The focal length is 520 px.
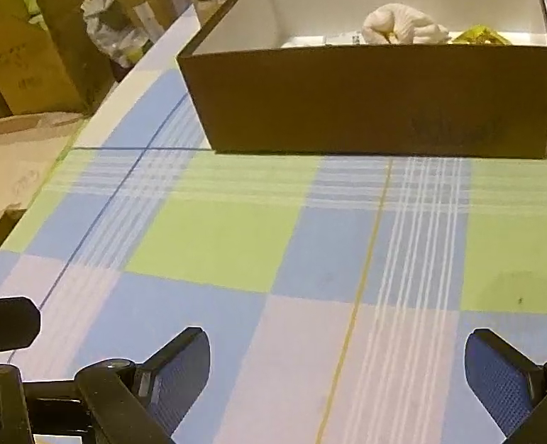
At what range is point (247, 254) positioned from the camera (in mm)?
455

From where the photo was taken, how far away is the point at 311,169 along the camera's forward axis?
20.22 inches

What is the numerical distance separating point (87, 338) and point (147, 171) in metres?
0.218

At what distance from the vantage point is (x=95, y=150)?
2.119ft

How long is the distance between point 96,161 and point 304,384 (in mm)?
407

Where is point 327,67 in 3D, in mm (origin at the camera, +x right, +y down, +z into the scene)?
(45, -133, 442)

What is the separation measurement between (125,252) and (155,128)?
0.203 m

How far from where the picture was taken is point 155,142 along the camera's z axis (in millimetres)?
617

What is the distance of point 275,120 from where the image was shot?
508 millimetres

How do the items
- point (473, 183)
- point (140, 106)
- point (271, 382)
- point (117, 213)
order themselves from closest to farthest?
point (271, 382) < point (473, 183) < point (117, 213) < point (140, 106)

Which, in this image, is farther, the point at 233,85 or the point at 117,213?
the point at 117,213

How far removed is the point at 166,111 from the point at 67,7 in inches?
33.58

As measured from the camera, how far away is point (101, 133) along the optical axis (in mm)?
665

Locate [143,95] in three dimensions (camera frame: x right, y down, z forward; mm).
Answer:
(-182, -173, 706)

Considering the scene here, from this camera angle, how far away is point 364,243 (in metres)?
0.429

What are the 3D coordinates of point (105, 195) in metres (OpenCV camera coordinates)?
(-0.188, -0.029, 0.572)

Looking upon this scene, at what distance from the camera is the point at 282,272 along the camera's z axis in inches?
16.94

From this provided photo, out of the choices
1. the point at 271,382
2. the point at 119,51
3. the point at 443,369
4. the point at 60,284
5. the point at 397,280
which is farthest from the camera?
the point at 119,51

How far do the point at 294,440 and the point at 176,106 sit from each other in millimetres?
465

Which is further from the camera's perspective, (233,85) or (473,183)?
(233,85)

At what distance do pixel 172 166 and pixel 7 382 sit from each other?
0.508 metres

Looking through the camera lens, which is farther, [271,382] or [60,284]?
[60,284]

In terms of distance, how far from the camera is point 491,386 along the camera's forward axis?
10.4 cm
